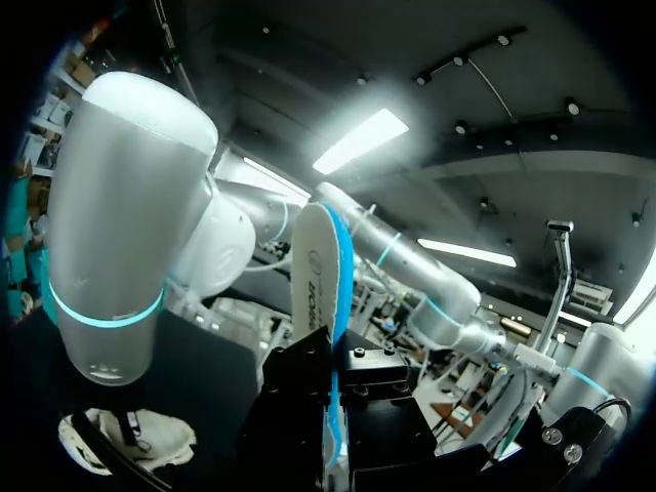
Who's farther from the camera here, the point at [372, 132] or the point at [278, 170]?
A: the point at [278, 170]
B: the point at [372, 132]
A
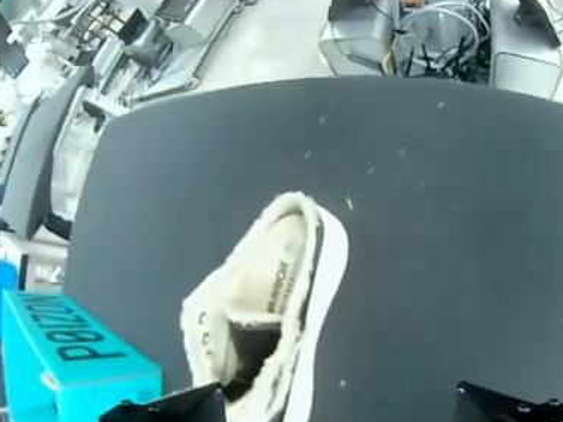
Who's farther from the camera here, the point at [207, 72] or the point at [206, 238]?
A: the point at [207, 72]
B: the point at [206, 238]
A
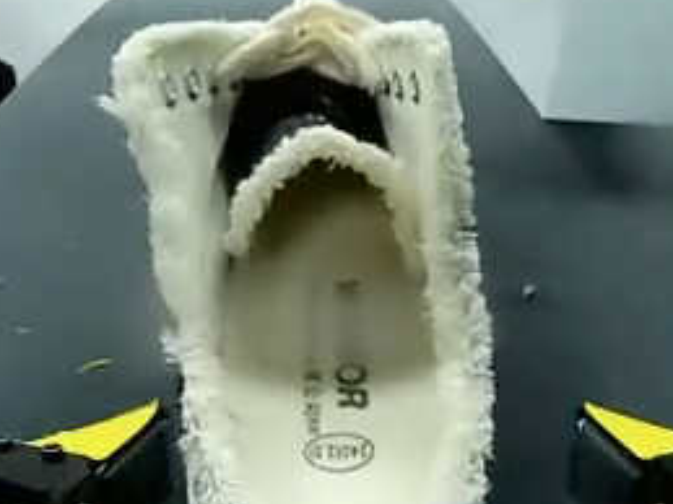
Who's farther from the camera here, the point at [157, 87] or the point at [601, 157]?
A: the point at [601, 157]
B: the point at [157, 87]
A
